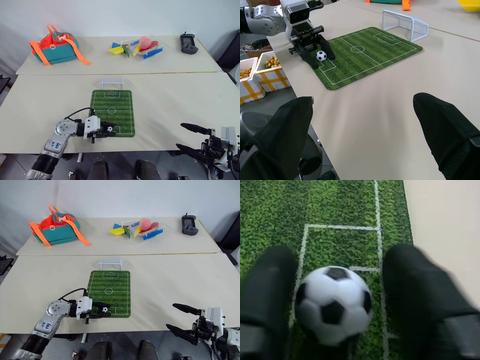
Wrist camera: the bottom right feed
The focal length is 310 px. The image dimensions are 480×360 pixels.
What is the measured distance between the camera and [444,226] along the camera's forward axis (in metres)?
0.132

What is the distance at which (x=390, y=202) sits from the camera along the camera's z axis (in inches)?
5.45

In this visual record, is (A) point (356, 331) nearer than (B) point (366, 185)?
Yes

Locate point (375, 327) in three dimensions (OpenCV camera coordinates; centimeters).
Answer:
(0.5, 2.0, 10.9)

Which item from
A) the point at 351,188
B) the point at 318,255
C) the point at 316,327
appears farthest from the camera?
the point at 351,188

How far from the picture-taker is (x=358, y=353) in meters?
0.100

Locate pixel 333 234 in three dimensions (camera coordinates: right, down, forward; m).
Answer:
(-0.011, -0.015, 0.125)

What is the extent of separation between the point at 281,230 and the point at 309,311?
0.047 m

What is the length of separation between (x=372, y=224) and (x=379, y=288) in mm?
27

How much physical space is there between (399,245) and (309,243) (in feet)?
0.115

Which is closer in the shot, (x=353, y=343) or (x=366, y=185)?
(x=353, y=343)

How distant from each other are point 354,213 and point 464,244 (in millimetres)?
46

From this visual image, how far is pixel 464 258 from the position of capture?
0.399 feet

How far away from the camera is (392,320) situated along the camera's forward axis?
0.367 feet

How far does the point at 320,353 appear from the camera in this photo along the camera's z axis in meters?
0.099

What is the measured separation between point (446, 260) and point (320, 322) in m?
0.056

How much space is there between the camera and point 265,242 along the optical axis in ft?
0.415

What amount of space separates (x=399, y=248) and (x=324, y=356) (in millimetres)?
48

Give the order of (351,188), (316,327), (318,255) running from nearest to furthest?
(316,327)
(318,255)
(351,188)

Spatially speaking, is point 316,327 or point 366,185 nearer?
point 316,327

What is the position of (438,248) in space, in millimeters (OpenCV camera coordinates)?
(30, -9, 124)

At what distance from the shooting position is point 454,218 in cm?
13.5

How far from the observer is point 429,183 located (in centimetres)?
15.0
